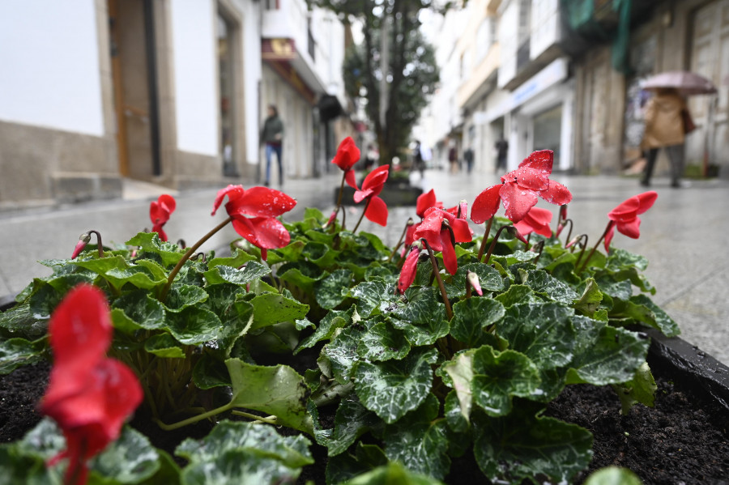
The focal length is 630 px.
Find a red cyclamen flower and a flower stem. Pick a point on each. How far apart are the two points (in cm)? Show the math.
Red cyclamen flower: pixel (522, 189), depth ≈ 34.9 cm
Flower stem: pixel (188, 257), depth ≈ 33.8 cm
Offset in the image plane ≈ 18.6 cm
Depth offset = 34.9 − 33.8 = 1.1 cm
Straight-line distance = √(offset in the image plane² + depth offset²) = √(18.6² + 1.1²) = 18.6 cm
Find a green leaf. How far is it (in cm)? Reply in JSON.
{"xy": [270, 392], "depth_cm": 31.8}
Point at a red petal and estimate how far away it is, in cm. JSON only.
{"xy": [80, 328], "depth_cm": 18.8}
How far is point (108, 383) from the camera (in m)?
0.193
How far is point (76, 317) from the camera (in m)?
0.188
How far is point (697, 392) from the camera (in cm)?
41.0
